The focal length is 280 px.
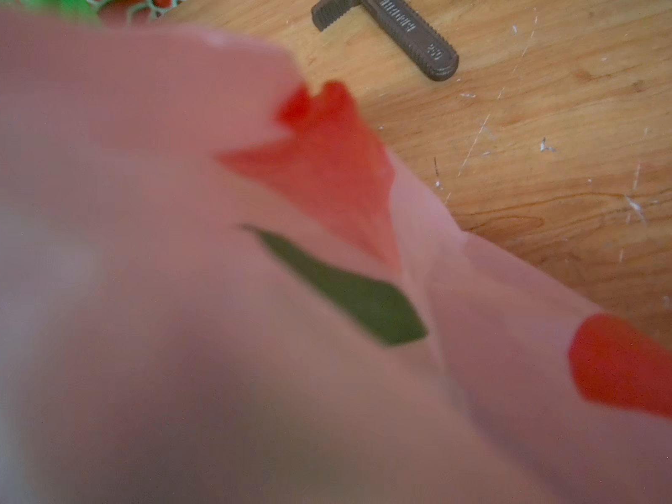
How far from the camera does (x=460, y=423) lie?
109 millimetres

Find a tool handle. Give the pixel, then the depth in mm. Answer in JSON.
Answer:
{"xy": [402, 39], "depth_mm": 179}

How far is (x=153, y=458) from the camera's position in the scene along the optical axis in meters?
0.067

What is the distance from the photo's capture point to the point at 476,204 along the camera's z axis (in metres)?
0.142

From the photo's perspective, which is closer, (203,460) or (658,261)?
(203,460)

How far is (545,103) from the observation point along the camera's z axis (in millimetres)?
144

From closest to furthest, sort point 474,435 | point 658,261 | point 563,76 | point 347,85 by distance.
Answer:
1. point 474,435
2. point 658,261
3. point 563,76
4. point 347,85

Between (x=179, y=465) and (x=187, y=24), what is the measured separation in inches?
14.75

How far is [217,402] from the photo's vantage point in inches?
3.74

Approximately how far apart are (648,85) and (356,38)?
0.167 metres

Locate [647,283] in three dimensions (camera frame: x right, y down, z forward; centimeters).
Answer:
(12.2, 1.2, 11.1)

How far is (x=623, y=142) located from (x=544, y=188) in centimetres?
3.7

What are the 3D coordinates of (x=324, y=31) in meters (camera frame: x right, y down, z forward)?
(-0.010, -0.163, 0.217)

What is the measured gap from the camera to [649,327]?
10.8 centimetres

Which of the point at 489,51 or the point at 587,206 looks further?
the point at 489,51

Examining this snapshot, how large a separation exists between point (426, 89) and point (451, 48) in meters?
0.024

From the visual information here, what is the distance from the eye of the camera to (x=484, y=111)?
0.154 metres

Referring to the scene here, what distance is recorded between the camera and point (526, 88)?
15.0 centimetres
